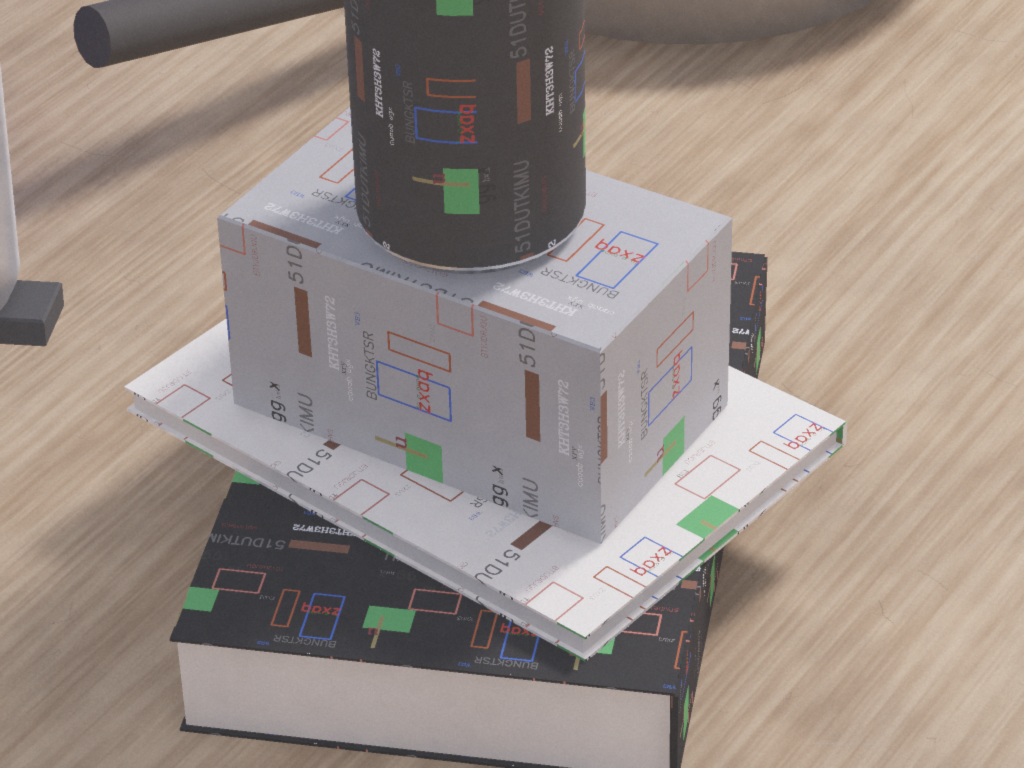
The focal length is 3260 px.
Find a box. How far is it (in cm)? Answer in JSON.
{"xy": [484, 356], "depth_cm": 91.4}
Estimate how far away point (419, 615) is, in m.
0.92
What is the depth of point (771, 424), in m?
0.97
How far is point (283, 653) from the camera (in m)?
0.91
